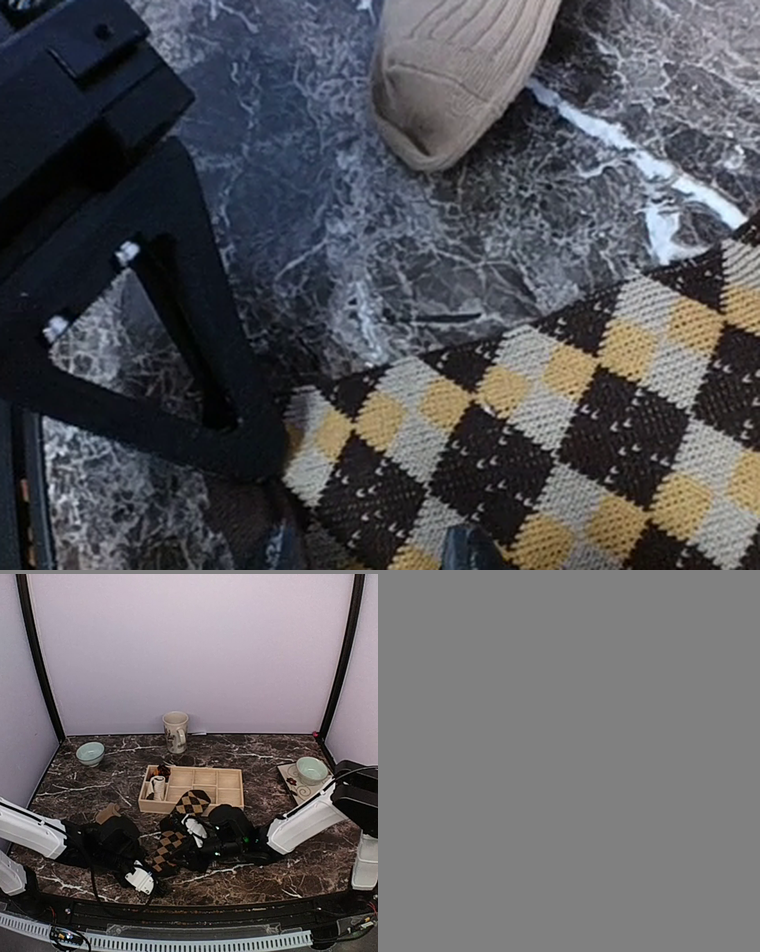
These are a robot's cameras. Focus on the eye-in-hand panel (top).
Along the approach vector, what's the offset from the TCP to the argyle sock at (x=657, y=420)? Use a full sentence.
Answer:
The forward offset of the argyle sock at (x=657, y=420) from the gripper's fingertips along the gripper's pointing direction is 3 centimeters.
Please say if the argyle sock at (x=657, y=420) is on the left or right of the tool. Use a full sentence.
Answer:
The argyle sock at (x=657, y=420) is positioned to the gripper's right.
